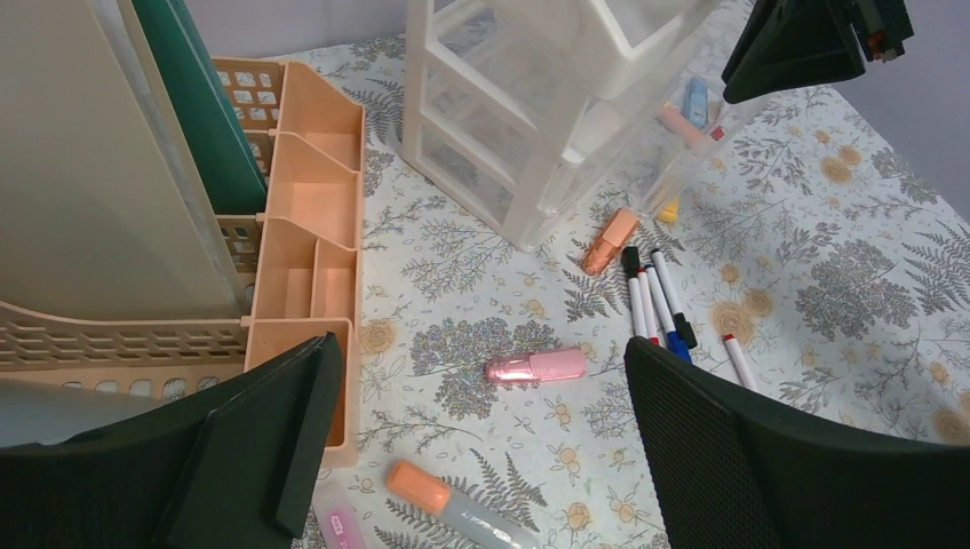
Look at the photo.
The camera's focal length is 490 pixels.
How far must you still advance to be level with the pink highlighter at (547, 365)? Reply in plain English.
12.8 cm forward.
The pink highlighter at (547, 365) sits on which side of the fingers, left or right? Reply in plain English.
I'm going with right.
